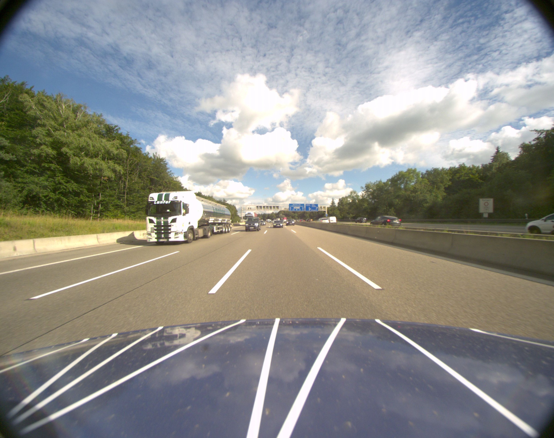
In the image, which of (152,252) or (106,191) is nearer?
(152,252)

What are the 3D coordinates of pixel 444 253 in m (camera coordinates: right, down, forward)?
(6.36, 1.22, 7.43)

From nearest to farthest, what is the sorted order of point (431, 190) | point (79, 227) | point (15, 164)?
point (79, 227)
point (15, 164)
point (431, 190)

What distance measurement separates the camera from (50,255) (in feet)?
34.2

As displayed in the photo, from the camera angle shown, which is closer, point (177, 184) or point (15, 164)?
point (15, 164)

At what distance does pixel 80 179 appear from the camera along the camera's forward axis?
30680mm

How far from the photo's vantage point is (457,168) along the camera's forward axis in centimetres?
6808

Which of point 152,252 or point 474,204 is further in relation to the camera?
point 474,204

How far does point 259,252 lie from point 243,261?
7.22ft

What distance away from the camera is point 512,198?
2686 centimetres

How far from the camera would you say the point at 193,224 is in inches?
564

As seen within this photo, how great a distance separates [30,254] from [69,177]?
25.1 meters

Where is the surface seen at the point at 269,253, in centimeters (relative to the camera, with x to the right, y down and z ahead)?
(-41, 156, 947)

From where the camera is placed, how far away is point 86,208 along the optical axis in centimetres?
3345

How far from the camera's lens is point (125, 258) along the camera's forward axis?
9308mm

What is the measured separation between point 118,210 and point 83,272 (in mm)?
36138

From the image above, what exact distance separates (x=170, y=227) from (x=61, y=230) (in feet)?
33.3

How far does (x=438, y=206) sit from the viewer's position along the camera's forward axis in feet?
130

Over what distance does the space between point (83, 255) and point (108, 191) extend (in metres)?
34.8

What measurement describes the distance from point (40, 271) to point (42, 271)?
108 mm

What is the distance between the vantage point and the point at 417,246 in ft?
29.4

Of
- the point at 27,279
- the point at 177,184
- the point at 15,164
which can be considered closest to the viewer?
the point at 27,279

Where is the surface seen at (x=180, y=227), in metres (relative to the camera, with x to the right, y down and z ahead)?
(-6.42, 0.40, 12.76)
